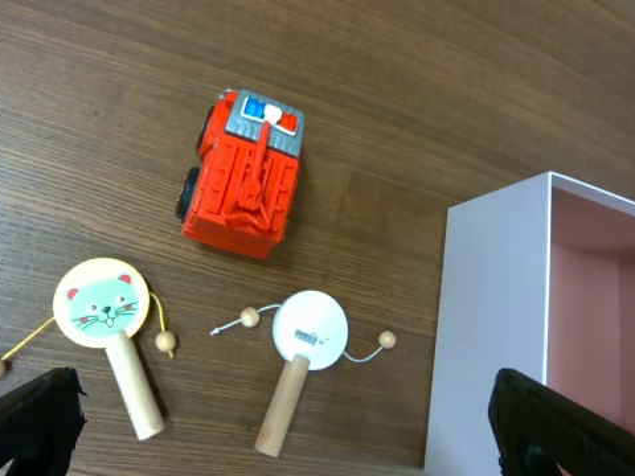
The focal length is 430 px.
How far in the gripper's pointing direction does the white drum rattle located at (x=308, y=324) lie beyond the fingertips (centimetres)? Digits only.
15.0
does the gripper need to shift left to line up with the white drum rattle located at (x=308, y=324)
No
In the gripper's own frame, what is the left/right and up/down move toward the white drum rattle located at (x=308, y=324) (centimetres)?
right by 1.4 and down by 9.6
